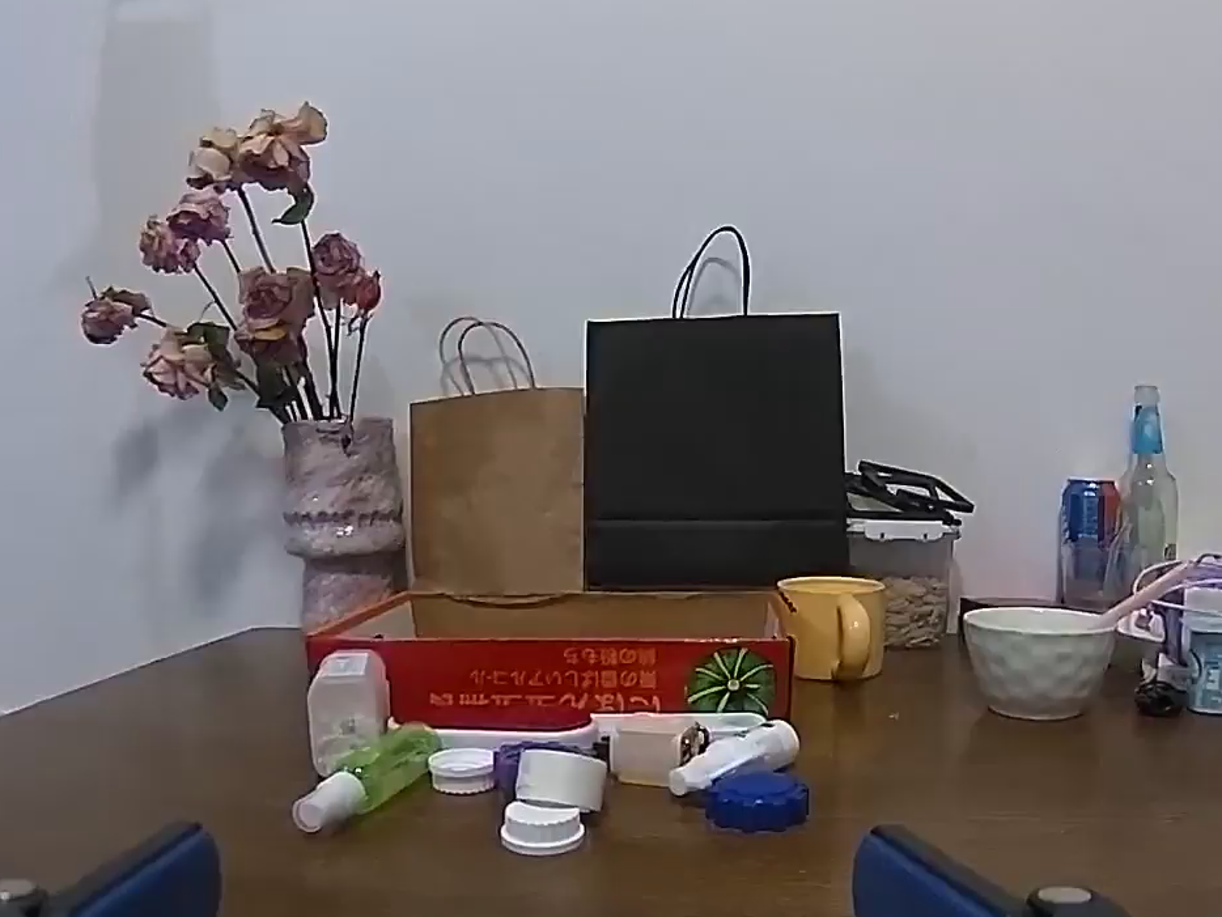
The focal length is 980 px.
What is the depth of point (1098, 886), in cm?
37.1
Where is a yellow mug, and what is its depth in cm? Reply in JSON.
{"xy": [831, 624], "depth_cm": 78.3}
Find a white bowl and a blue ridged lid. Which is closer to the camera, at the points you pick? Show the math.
White bowl: pixel (1036, 659), depth ≈ 61.8 cm
Blue ridged lid: pixel (756, 801), depth ≈ 47.5 cm
Compare the depths: 47.5 < 61.8
Closer: blue ridged lid
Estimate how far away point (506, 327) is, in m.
1.07
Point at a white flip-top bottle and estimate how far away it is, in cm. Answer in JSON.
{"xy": [346, 705], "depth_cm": 57.2}
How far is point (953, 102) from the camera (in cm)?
90.9
